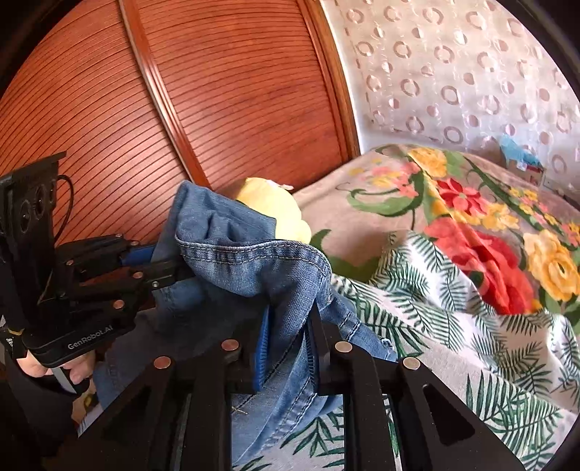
Point column 129, row 162 is how far from the camera? -> It's roughly 0.465 metres from the lens.
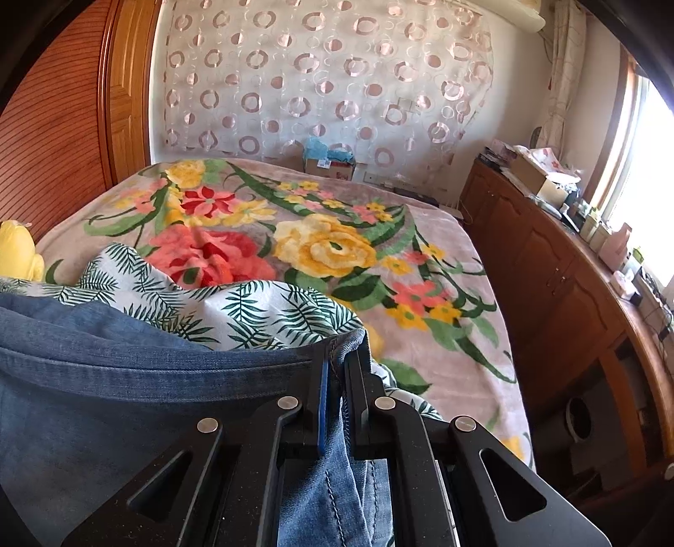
Point column 157, row 244 is how far from the camera? -> It's roughly 0.641 metres from the lens.
